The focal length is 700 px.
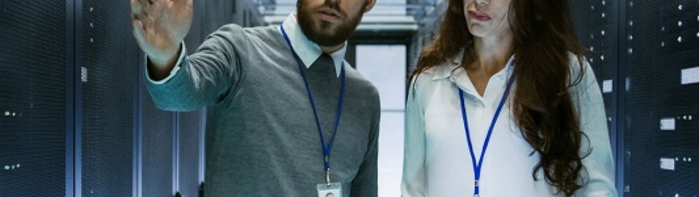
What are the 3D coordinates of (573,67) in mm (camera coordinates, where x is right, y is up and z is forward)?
(438, 62, 1432)

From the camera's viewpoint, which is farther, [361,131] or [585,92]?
[361,131]

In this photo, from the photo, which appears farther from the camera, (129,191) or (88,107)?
(129,191)

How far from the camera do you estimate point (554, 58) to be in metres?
1.41

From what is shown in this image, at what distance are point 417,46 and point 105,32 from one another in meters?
9.13

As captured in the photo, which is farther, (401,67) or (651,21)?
(401,67)

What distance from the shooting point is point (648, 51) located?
7.00 feet

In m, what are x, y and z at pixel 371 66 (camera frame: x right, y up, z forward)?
(0.42, 0.62, 13.64)

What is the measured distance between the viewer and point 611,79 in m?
2.39

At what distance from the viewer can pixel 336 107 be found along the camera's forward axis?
168cm

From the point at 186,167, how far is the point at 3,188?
7.18ft

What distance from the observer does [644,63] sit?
2162mm

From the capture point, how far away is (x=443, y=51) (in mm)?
1524

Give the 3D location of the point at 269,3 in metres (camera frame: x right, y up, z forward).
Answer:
(-0.92, 1.09, 7.96)

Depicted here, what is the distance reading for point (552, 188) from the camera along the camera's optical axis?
1.44 metres

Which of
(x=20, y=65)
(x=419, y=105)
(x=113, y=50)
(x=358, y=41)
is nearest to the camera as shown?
(x=20, y=65)

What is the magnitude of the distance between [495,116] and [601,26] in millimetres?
1229

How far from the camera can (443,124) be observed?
1437 millimetres

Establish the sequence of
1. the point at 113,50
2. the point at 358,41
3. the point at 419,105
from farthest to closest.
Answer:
the point at 358,41
the point at 113,50
the point at 419,105

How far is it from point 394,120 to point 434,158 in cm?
1245

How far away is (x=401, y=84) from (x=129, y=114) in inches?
463

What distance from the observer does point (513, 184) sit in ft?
4.63

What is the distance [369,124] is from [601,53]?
110cm
